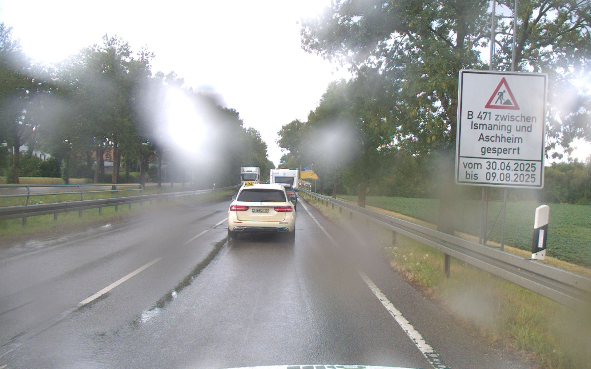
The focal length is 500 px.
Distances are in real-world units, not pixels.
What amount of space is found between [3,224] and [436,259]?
12030 millimetres

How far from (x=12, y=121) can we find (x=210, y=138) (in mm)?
25820

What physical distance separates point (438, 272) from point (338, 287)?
174 cm

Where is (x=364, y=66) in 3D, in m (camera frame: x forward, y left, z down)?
(16.17, -2.10, -3.56)

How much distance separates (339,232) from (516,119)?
20.9 ft

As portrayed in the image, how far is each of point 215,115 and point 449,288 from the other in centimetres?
6111

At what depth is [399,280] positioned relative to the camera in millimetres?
7862

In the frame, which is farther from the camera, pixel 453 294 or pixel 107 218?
pixel 107 218

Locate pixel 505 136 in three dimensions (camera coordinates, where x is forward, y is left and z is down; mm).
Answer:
(11193, -4621, -967)

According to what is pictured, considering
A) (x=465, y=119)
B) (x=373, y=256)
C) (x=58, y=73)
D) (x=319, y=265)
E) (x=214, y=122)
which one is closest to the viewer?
(x=319, y=265)

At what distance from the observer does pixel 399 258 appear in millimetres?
9528

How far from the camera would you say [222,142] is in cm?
6442

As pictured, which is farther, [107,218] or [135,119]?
[135,119]

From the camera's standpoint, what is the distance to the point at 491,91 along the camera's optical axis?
11.2m

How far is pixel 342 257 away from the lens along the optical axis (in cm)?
1018

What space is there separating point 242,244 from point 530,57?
926cm

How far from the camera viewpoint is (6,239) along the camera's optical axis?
11975mm

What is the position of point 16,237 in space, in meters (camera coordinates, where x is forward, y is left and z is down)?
(12.45, 7.12, 1.34)

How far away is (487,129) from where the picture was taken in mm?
11199

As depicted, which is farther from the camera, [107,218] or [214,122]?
[214,122]

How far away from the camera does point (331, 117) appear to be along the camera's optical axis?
33.4 metres

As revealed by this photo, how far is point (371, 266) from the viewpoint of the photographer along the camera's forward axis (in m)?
9.28

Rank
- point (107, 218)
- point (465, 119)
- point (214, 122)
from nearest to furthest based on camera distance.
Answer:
point (465, 119), point (107, 218), point (214, 122)
